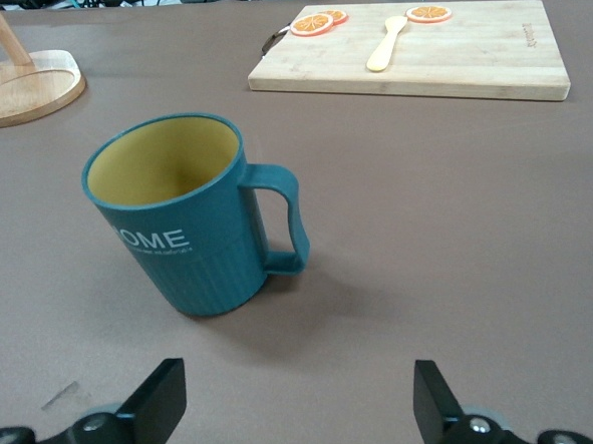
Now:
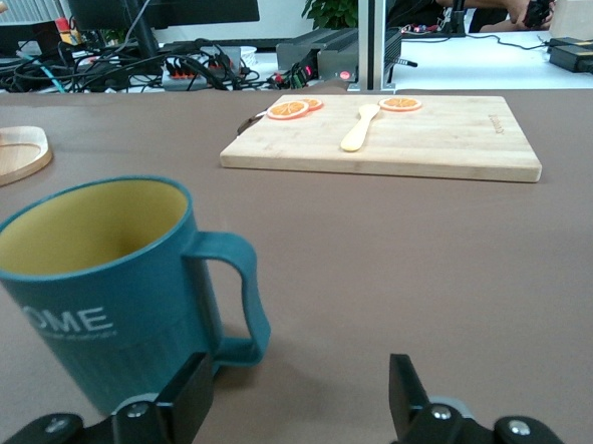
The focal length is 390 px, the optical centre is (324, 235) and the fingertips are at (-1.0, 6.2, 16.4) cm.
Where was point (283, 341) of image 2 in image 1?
[319, 254]
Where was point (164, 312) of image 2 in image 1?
[226, 232]
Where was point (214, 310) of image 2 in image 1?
[262, 229]
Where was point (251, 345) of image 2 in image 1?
[294, 257]
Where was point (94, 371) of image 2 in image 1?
[175, 278]
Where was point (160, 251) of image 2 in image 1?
[222, 183]
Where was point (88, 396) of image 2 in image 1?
[168, 296]
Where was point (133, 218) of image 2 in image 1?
[189, 151]
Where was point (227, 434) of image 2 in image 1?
[278, 326]
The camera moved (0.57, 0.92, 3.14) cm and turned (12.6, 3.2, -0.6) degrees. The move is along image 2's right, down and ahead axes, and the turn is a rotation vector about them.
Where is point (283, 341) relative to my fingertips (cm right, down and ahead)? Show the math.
Same point in image 1: (319, 254)
Lens distortion: small
Without the rotation = (319, 254) rotated by (-12.6, -3.2, 0.6) degrees = (296, 342)
Parallax in x = 296 - 283 = 13 px
Pixels from centre = 296 - 324 = -28 px
Depth = (focal length × move right - pixels from centre × move ahead) / parallax = (390 × 0.57 - (-28) × 3.14) / 13 = (222.3 - (-87.92)) / 13 = 310.22 / 13 = 23.9 cm
Right of the camera = (x - centre x) × depth / focal length = (283 - 324) × 23.9 / 390 = -2.5 cm
Down from the camera = (y - centre y) × depth / focal length = (341 - 235) × 23.9 / 390 = 6.5 cm
Offset = (right, down, depth) - fingertips = (-2.5, 6.5, 23.9) - (-1.0, 6.2, 16.4) = (-1.5, 0.3, 7.5) cm
Between the fingers? no
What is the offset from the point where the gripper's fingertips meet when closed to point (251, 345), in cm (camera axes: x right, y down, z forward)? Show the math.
Same point in image 1: (294, 257)
Lens distortion: small
Without the rotation = (294, 257) rotated by (-12.6, -3.2, 0.6) degrees = (270, 346)
Parallax in x = 270 - 251 = 19 px
Pixels from centre = 270 - 324 = -54 px
Depth = (focal length × move right - pixels from centre × move ahead) / parallax = (390 × 0.57 - (-54) × 3.14) / 19 = (222.3 - (-169.56)) / 19 = 391.86 / 19 = 20.6 cm
Right of the camera = (x - centre x) × depth / focal length = (251 - 324) × 20.6 / 390 = -3.9 cm
Down from the camera = (y - centre y) × depth / focal length = (345 - 235) × 20.6 / 390 = 5.8 cm
Offset = (right, down, depth) - fingertips = (-3.9, 5.8, 20.6) - (-1.0, 6.2, 16.4) = (-2.9, -0.4, 4.2) cm
Between the fingers? no
